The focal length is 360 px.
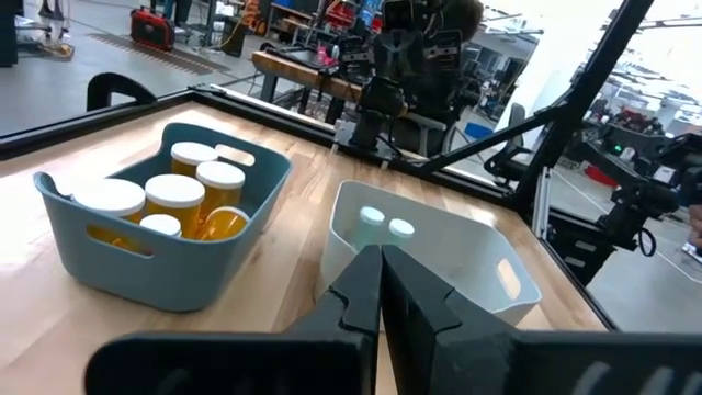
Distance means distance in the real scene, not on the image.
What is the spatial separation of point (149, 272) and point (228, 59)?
5.59 metres

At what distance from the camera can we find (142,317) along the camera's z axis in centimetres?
25.9

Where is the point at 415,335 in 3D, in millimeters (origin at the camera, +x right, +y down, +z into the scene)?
(12, 26, 69)

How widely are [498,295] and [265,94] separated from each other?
5.492 feet

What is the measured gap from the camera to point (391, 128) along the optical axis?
0.74 m

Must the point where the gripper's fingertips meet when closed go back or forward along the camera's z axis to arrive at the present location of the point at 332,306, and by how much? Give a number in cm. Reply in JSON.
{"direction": "back", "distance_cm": 4.3}

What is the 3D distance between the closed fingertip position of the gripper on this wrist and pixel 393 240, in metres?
0.28

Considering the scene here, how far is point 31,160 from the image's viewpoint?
1.248 feet

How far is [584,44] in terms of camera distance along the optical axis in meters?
4.41

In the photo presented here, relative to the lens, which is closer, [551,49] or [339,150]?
[339,150]

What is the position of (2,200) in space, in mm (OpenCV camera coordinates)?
(-314, 0, 315)

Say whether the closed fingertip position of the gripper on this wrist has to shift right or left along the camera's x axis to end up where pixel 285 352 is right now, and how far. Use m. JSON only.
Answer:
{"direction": "left", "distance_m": 0.017}

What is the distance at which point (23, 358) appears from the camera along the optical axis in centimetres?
20.8

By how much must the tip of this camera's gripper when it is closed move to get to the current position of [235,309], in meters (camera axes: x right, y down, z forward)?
(-0.108, 0.072, 0.183)

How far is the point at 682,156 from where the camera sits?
0.70 meters

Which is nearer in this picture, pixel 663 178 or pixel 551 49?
pixel 663 178

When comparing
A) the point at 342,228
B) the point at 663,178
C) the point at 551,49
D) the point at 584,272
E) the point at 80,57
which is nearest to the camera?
the point at 342,228

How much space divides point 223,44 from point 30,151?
5493mm

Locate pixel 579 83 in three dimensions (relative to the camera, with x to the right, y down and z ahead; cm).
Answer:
(42.5, -21.9, 66.1)

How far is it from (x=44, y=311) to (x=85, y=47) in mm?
4792

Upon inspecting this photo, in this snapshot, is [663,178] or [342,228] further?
[663,178]

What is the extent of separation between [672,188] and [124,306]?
95.5 cm

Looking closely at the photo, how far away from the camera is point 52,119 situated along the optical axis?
2.28m

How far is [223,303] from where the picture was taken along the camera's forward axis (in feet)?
0.97

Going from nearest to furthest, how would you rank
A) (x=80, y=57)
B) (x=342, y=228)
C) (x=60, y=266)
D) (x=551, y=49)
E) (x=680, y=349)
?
(x=680, y=349) → (x=60, y=266) → (x=342, y=228) → (x=80, y=57) → (x=551, y=49)

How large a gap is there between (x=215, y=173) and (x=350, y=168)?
0.36 m

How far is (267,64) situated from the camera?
1715 mm
